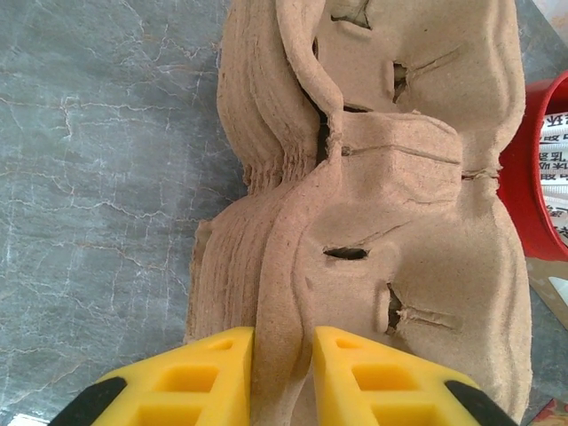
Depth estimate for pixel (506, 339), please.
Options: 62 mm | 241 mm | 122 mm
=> 122 mm
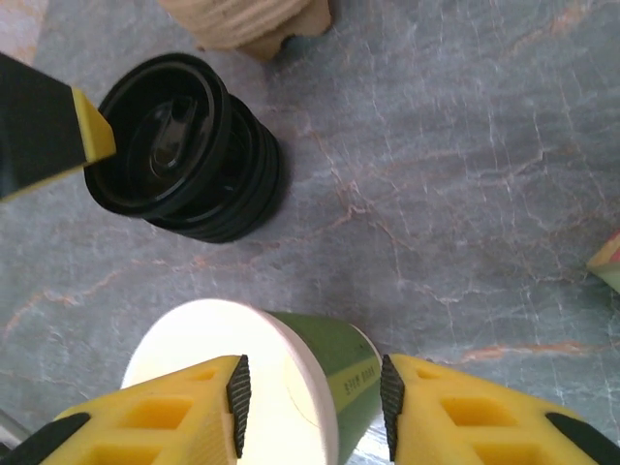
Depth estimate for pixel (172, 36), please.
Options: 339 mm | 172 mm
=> 339 mm
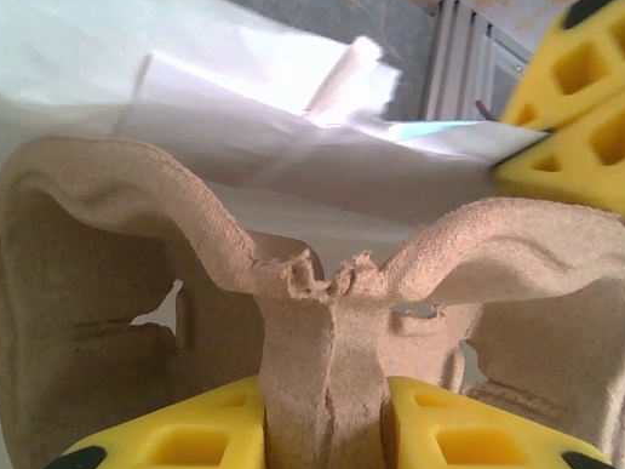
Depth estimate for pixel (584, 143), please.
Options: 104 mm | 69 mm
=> 104 mm
